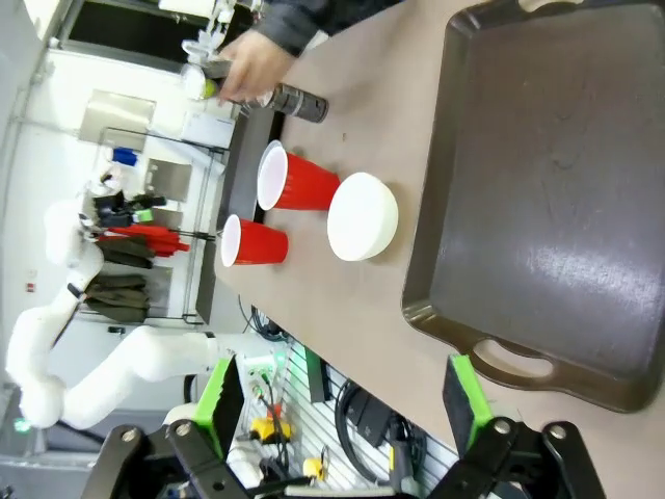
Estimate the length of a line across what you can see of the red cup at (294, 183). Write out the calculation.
True size ≈ 7.9 cm
Opposite edges: (280, 207), (307, 161)
Apparent size = √((307 - 280)² + (207 - 161)²) = 53 px
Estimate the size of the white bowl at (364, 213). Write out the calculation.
True size ≈ 10.8 cm
Opposite edges: (362, 173), (362, 259)
Apparent size = 259 - 173 = 86 px
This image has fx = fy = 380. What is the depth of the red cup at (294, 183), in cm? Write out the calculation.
Depth = focal length × true size / apparent size = 380 × 7.9 / 53 = 56.6 cm
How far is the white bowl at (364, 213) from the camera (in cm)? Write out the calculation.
Depth = focal length × true size / apparent size = 380 × 10.8 / 86 = 47.7 cm
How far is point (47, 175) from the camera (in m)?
2.815
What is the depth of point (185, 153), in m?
3.682
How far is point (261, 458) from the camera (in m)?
0.925
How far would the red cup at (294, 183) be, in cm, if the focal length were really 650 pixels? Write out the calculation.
Depth = focal length × true size / apparent size = 650 × 7.9 / 53 = 96.9 cm
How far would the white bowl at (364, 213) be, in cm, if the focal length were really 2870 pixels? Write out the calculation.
Depth = focal length × true size / apparent size = 2870 × 10.8 / 86 = 360.4 cm
